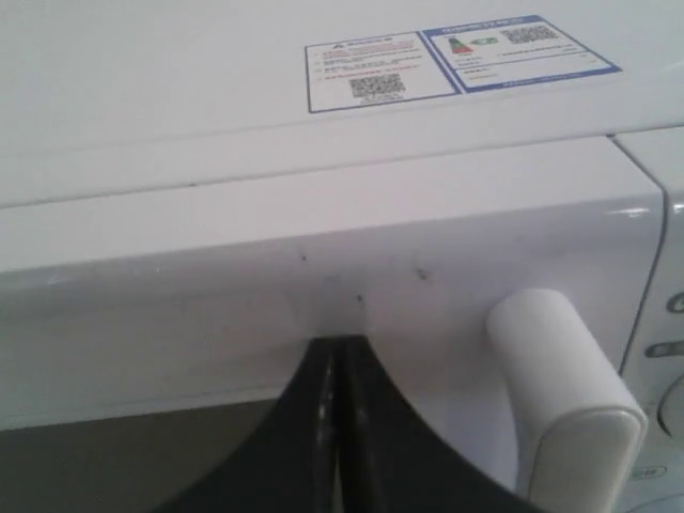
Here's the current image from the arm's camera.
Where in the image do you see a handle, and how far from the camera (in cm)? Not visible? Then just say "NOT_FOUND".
(562, 406), 9.4 cm

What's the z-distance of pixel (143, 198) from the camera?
12.9 cm

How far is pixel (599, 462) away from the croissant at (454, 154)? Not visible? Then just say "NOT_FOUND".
NOT_FOUND

